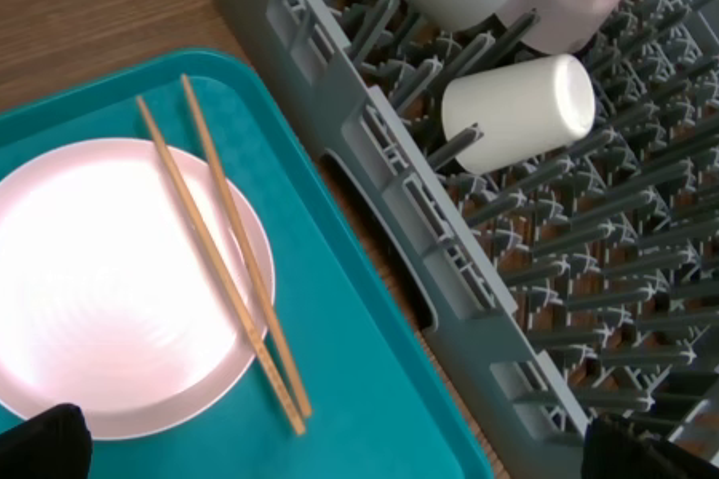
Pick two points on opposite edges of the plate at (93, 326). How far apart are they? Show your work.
Real span ≈ 17.9 cm
Edge pixels: (18, 168), (145, 432)
Span in the image = √((145 − 18)² + (432 − 168)²) = 293 px
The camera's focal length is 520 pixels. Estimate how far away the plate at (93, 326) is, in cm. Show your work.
Distance from the camera = focal length × real span / span in the image = 520 × 17.9 / 293 = 31.8 cm
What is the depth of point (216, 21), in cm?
40.4
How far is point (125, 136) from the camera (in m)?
0.36
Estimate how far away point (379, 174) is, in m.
0.35
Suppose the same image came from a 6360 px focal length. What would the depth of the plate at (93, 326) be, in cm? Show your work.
Distance from the camera = focal length × real span / span in the image = 6360 × 17.9 / 293 = 388.5 cm
